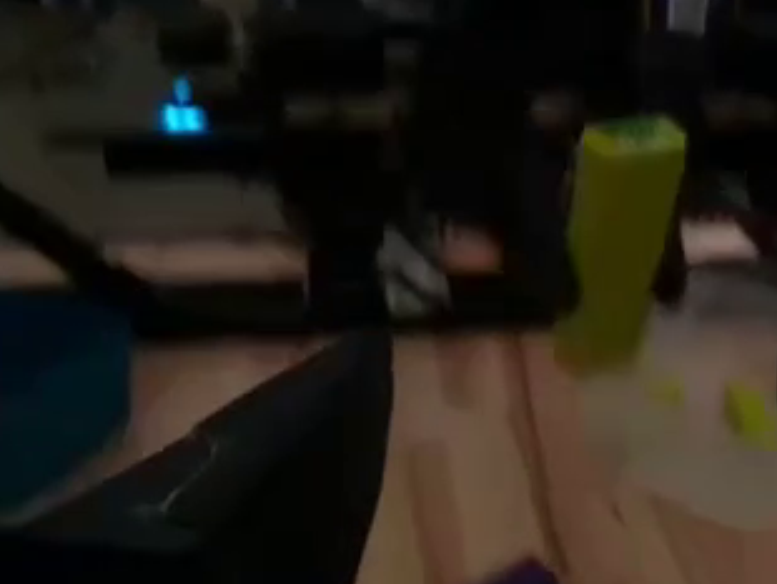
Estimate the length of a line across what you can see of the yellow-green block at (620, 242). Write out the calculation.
Real size ≈ 2.7 cm
Endpoints: (570, 236), (662, 247)
Size in pixels = sqrt((662 - 570)^2 + (247 - 236)^2) = 93 px
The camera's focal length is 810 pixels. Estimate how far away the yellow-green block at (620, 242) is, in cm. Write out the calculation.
Distance from the camera = focal length * real size / size in pixels = 810 * 2.7 / 93 = 23.5 cm
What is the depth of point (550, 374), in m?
0.60
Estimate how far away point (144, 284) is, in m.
0.61
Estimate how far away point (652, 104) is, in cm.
26.4
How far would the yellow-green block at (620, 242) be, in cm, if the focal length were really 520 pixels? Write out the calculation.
Distance from the camera = focal length * real size / size in pixels = 520 * 2.7 / 93 = 15.1 cm
